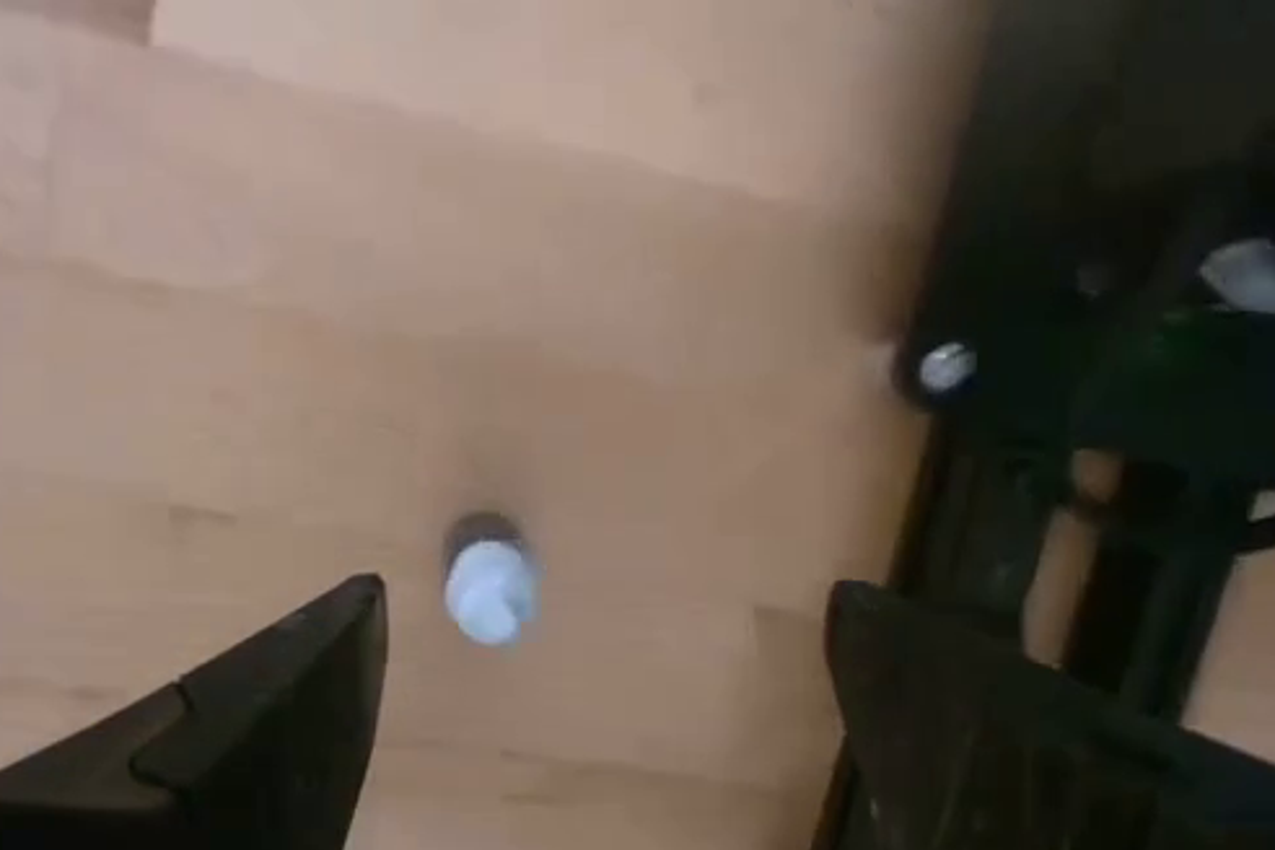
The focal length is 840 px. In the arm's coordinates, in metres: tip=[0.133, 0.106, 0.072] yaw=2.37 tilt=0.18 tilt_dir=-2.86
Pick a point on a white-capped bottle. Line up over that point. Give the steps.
White-capped bottle: at (485, 581)
Spot straight below the gripper: (546, 459)
Gap right in the image ~ -0.015 m
Gap up in the image ~ -0.017 m
Image right, in the arm's axes = (cos(yaw), sin(yaw)) = (cos(2.37), sin(2.37)) = (-0.717, 0.697)
Image up, in the arm's axes = (-sin(yaw), cos(yaw)) = (-0.697, -0.717)
Move = gap right * image right + gap up * image up = -0.015 * (-0.717, 0.697) + (-0.017) * (-0.697, -0.717) = (0.023, 0.002) m
New position = tip + move = (0.133, 0.106) + (0.023, 0.002) = (0.156, 0.108) m
Distance to move = sqrt(0.023**2 + 0.002**2) = 0.023 m
Lined up before the move (within 0.02 m)? 0.023 >= 0.02, so no
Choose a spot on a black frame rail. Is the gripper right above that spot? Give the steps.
Black frame rail: at (1009, 493)
Spot straight below the gripper: (546, 459)
Gap right in the image ~ 0.106 m
Gap up in the image ~ -0.006 m
Image right, in the arm's axes = (cos(yaw), sin(yaw)) = (cos(2.37), sin(2.37)) = (-0.717, 0.697)
Image up, in the arm's axes = (-sin(yaw), cos(yaw)) = (-0.697, -0.717)
Move = gap right * image right + gap up * image up = 0.106 * (-0.717, 0.697) + (-0.006) * (-0.697, -0.717) = (-0.072, 0.078) m
New position = tip + move = (0.133, 0.106) + (-0.072, 0.078) = (0.061, 0.184) m
Distance to move = sqrt((-0.072)**2 + 0.078**2) = 0.106 m
Lined up (within 0.02 m)? 0.106 >= 0.02, so no
